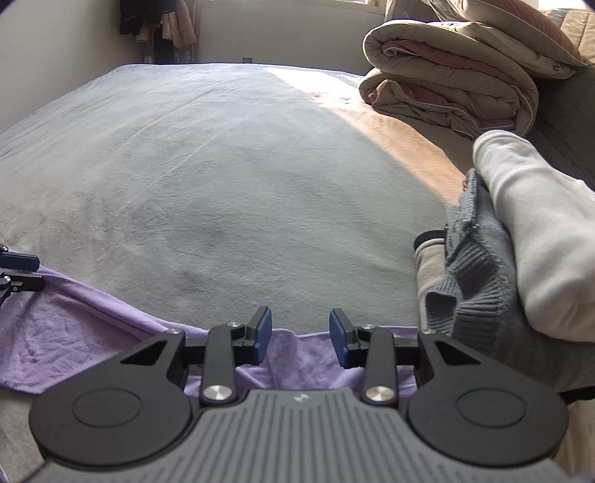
The z-distance from the camera to the purple shirt seen at [93, 346] is 16.8 centimeters.
The spot at [349, 93] sits deeper in the scene than the spot at [194, 256], by 47.7 centimeters.
Along the camera's viewing axis, the spot at [165, 290] is 21.6 centimeters out.
The distance from the camera to the spot at [461, 311] is 11.4 centimeters.
